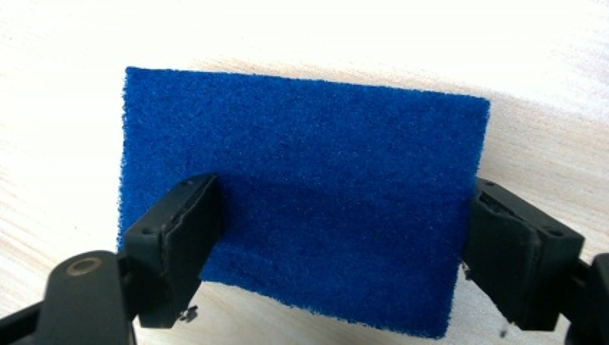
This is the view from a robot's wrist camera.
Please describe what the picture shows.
A blue, roughly rectangular piece of fuzzy material lies on a pale surface with a wood-like grain, with a dark gripper finger visible on either side.
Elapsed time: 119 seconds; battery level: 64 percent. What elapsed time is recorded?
The recorded elapsed time is 119 seconds.
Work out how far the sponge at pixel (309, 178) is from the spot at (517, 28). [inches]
3.5
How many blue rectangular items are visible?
One item
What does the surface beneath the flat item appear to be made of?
It appears to be made of light-coloured wood.
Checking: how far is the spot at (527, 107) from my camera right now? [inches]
4.2
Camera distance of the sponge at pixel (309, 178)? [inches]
3.7
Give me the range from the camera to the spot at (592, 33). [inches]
4.0
